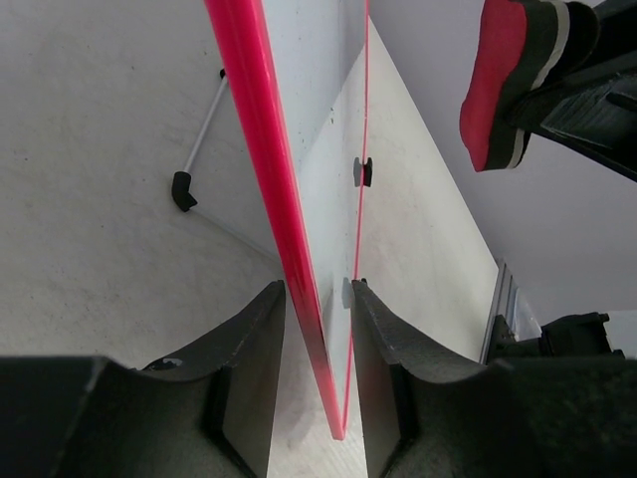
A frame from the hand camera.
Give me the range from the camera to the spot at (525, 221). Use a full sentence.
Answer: Measured from the camera, the spot at (525, 221) is 78.0 cm away.
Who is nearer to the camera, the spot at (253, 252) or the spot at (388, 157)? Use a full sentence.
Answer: Of the two, the spot at (253, 252) and the spot at (388, 157), the one nearest the camera is the spot at (253, 252).
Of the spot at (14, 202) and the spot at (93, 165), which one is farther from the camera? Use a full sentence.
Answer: Of the spot at (93, 165) and the spot at (14, 202), the more remote from the camera is the spot at (93, 165).
